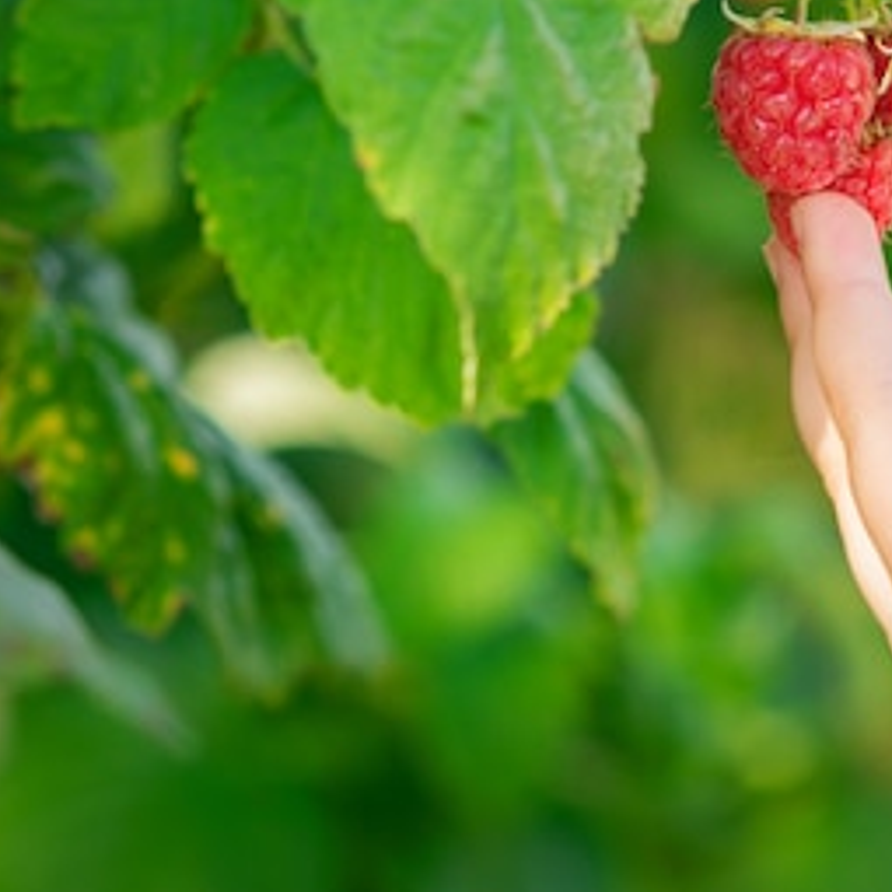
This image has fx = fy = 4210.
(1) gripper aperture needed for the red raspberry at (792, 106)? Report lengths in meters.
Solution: 0.019m.
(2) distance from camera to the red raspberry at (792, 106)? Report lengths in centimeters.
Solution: 49.8cm.
